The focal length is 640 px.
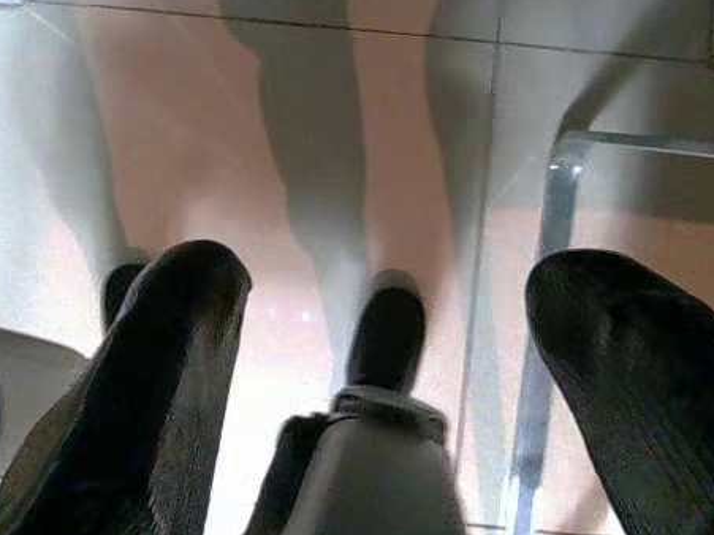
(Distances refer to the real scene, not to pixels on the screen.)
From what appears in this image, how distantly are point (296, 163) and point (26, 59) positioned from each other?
0.982 feet

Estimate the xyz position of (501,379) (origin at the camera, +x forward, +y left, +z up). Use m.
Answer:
(0.643, -0.142, -0.110)

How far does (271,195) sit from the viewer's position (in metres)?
0.637

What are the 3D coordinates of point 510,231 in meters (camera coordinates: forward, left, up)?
(0.638, -0.152, 0.036)

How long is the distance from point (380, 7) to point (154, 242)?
0.329m

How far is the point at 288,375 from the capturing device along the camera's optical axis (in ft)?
2.131

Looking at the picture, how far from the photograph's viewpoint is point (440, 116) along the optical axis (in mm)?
628

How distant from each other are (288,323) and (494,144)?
0.273 meters

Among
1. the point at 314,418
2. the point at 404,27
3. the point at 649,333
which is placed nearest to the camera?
the point at 649,333

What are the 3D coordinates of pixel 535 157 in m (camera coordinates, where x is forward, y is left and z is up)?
(0.634, -0.177, 0.110)

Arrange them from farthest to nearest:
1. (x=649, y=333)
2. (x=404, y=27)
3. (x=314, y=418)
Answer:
1. (x=404, y=27)
2. (x=314, y=418)
3. (x=649, y=333)

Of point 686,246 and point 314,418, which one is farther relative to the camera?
point 686,246

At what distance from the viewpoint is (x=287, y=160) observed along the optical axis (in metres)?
0.633

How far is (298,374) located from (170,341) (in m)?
0.587

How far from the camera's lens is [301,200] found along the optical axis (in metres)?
0.636

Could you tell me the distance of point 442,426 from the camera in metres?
0.321

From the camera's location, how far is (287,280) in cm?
64.4

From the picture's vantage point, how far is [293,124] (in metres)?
0.630

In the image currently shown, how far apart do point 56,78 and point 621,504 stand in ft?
2.246

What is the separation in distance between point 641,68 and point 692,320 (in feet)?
2.084

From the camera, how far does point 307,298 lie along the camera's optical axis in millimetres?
645

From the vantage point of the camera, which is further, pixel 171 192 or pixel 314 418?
pixel 171 192

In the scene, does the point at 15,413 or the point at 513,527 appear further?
the point at 513,527
